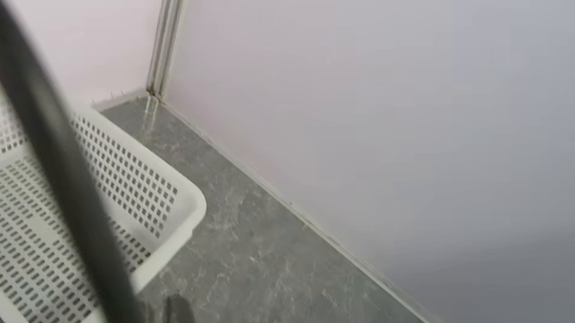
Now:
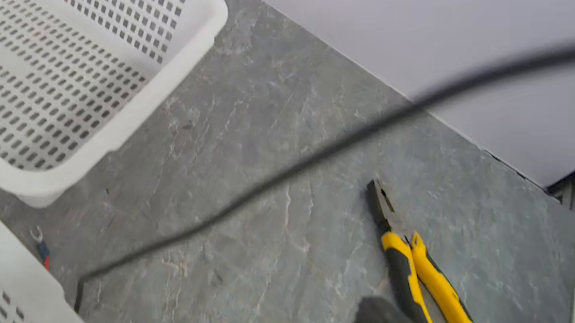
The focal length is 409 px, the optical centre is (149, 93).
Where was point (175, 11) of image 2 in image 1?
[170, 199]
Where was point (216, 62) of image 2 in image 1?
[205, 236]
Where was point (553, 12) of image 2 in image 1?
[481, 217]
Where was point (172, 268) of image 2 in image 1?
out of view
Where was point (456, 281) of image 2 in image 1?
out of view
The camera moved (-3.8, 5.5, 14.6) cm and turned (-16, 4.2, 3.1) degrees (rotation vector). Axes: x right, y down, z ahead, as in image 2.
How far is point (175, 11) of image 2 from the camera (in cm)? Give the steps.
Same point in image 1: (170, 199)
Lens distortion: small, but non-square pixels can throw off triangulation
Depth by eye ≈ 41.1 cm
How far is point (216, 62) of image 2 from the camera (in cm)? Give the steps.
Same point in image 1: (205, 236)
Lens distortion: small, but non-square pixels can throw off triangulation
Depth by eye ≈ 48.9 cm
